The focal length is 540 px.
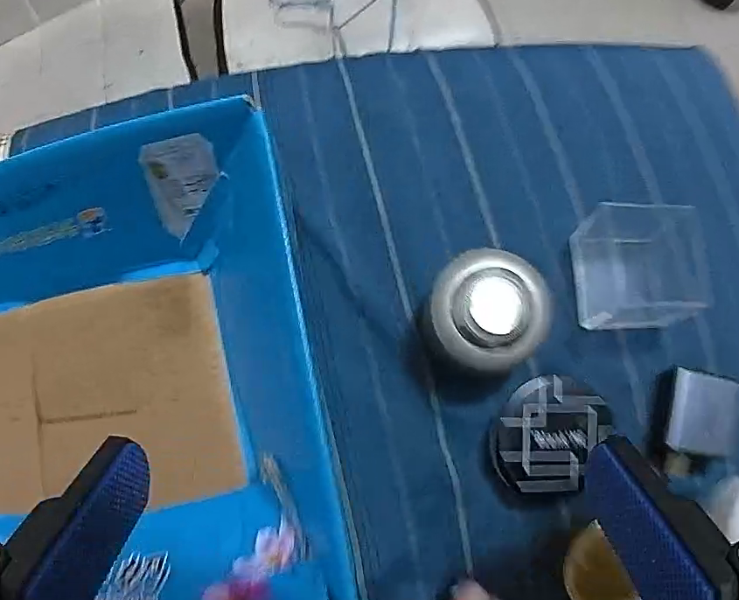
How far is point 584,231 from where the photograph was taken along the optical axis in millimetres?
333

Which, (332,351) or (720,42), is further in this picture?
(720,42)

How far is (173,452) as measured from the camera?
30.6 centimetres

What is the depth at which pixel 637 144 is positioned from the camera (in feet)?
1.195

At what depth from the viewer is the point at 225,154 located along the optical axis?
26.3cm

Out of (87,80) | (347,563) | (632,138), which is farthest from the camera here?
(87,80)

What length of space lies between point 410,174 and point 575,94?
0.154 meters

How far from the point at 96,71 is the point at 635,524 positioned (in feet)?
3.086

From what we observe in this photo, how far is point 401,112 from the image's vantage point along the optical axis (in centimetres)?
36.8

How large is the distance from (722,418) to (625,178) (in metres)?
0.186

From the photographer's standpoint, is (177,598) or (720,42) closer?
(177,598)

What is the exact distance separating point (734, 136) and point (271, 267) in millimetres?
403

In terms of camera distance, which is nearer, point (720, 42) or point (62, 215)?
point (62, 215)

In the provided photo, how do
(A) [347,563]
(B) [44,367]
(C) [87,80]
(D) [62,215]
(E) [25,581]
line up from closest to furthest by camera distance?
(E) [25,581] < (A) [347,563] < (D) [62,215] < (B) [44,367] < (C) [87,80]

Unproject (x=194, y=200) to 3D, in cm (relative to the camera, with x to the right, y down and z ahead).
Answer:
(-9.9, -5.6, 28.8)

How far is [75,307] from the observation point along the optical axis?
331mm

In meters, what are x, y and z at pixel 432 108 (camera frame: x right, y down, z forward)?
(0.046, -0.138, 0.369)

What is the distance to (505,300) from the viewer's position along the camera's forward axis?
0.933ft

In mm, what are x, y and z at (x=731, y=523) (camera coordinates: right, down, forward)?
(235, 148, 268)

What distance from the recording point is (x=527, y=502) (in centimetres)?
30.5

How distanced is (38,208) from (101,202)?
4.1 centimetres

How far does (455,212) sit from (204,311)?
6.91 inches

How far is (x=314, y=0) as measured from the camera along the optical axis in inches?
29.81
